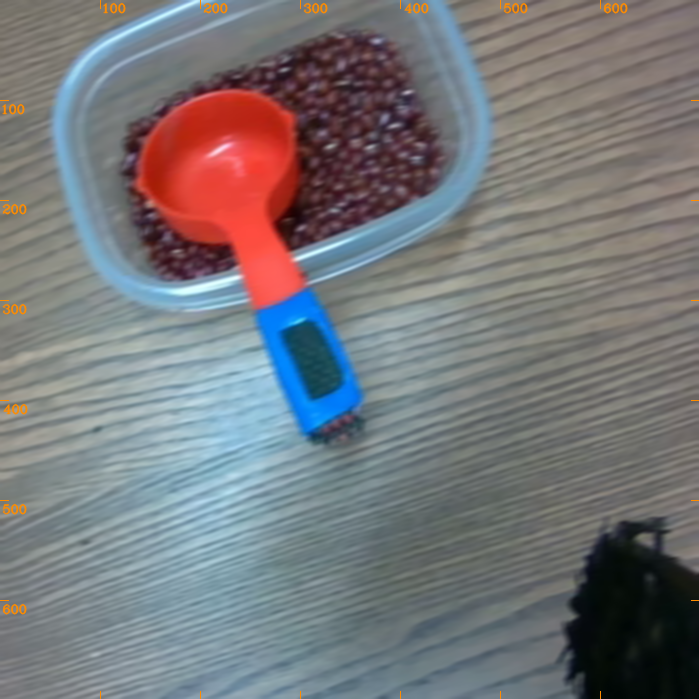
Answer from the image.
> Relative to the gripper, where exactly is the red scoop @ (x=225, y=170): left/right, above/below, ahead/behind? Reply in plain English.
Move the gripper 0.5 inches to the left, 0.1 inches up and 8.9 inches forward.
